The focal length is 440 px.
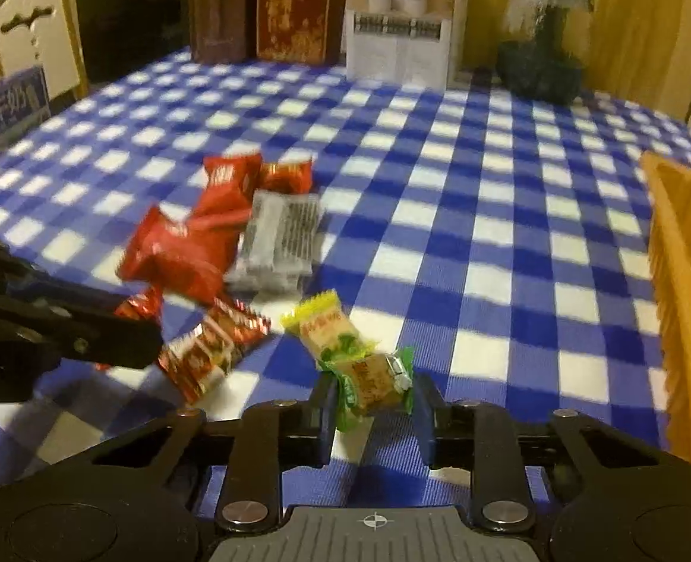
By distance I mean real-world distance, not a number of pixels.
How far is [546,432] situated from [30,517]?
0.10m

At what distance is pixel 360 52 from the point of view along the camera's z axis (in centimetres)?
51.3

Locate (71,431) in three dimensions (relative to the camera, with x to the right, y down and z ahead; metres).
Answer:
(-0.128, 0.069, 0.169)

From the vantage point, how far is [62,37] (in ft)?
3.69

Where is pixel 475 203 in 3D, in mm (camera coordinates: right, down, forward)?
(95, -57, 314)

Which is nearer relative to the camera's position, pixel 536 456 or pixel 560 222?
pixel 536 456

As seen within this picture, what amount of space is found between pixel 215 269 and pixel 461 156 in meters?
0.24

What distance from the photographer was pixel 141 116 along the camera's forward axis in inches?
17.26

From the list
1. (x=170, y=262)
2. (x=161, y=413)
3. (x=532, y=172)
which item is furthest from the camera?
(x=532, y=172)

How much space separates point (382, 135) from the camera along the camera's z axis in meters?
0.40

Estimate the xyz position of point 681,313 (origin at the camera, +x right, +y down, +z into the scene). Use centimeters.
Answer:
(13.4, 1.4, 14.1)

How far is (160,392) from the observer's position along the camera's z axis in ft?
0.62

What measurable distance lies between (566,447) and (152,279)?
0.22 metres

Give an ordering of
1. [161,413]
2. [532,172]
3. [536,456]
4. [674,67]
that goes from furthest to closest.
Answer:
[674,67] > [532,172] > [161,413] > [536,456]

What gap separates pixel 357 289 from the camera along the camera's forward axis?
24.4 cm

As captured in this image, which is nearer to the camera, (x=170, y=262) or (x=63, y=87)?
(x=170, y=262)

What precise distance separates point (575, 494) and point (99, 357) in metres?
0.14

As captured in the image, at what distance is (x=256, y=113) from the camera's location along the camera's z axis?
0.44 meters

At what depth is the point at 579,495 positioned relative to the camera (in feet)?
0.18

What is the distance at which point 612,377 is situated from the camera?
19.5 centimetres

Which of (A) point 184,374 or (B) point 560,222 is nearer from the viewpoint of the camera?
(A) point 184,374

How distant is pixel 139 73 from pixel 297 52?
0.801ft

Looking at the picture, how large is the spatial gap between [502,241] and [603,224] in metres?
0.10
